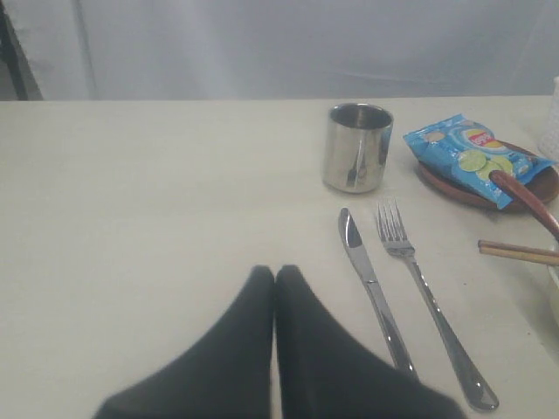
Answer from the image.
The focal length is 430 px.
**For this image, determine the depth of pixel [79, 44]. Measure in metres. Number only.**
0.894

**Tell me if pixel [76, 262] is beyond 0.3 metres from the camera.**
Yes

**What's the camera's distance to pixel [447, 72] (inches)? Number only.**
42.1

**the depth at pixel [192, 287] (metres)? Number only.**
0.347

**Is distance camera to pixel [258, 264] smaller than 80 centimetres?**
Yes

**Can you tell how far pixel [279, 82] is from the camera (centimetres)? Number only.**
102.7

